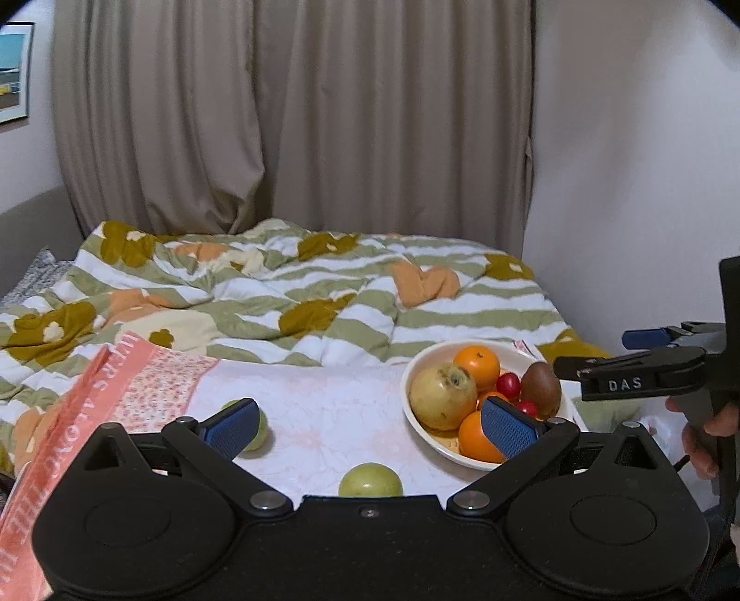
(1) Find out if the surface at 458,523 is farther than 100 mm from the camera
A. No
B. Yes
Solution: A
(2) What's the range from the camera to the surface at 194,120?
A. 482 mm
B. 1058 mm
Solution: B
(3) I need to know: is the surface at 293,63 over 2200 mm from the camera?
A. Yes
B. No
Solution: B
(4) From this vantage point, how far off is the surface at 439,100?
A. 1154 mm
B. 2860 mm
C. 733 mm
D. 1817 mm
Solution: A
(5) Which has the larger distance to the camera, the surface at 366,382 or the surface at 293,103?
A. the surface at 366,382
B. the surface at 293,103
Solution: B
